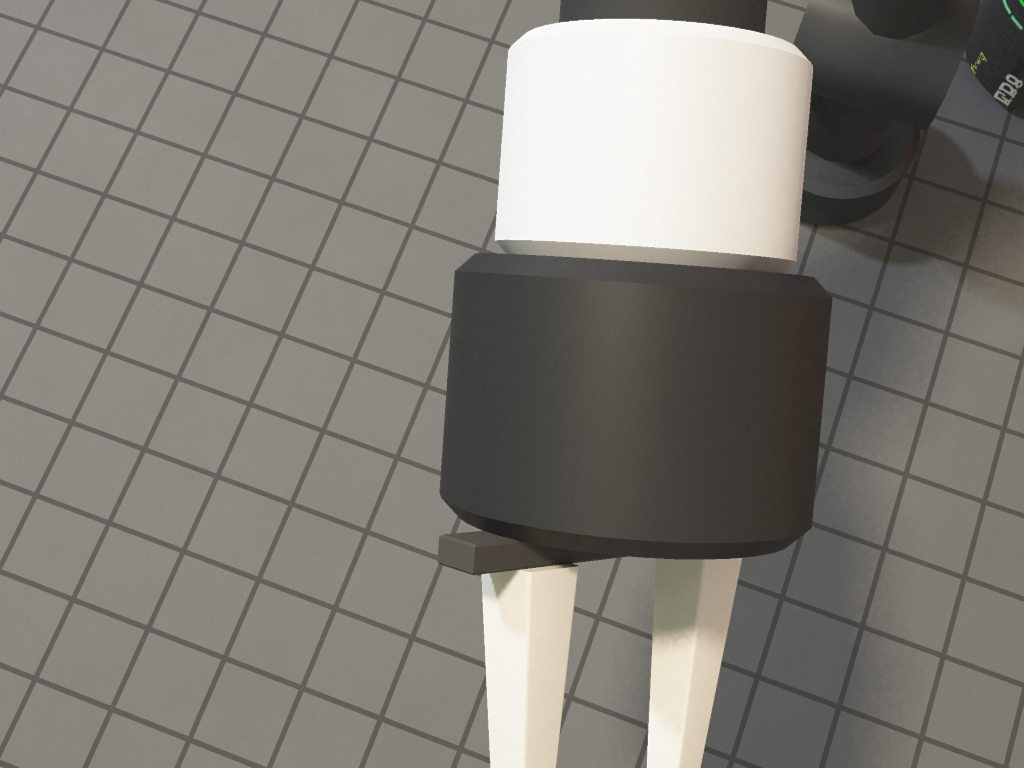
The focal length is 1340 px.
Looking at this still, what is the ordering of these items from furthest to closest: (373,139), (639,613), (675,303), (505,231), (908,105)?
(373,139)
(639,613)
(908,105)
(505,231)
(675,303)

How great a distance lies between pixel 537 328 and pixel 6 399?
0.40m

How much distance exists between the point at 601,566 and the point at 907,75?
0.753 ft

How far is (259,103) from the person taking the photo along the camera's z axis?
629mm

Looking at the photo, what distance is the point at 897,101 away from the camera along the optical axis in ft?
1.69

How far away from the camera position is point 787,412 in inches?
10.11

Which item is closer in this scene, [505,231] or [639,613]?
[505,231]

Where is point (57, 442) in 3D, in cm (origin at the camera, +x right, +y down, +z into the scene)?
(-19.6, 2.5, 57.7)

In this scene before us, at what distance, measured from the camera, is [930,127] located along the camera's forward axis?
62.6cm

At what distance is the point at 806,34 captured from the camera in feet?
1.66

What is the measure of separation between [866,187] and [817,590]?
17.4 cm

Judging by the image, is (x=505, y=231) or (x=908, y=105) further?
(x=908, y=105)

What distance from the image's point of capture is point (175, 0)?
2.122ft

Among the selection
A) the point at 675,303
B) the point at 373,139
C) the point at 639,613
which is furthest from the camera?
the point at 373,139

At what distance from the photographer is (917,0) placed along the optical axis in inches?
19.06

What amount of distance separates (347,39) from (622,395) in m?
0.44

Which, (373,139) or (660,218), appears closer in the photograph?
(660,218)

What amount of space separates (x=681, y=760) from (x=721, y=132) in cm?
14.1

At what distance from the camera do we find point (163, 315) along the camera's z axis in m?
0.60

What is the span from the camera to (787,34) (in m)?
0.64

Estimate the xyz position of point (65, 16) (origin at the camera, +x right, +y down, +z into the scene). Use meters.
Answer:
(-0.215, -0.177, 0.644)

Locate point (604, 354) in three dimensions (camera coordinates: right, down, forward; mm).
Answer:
(17, -5, 246)

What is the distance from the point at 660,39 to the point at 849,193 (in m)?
0.35
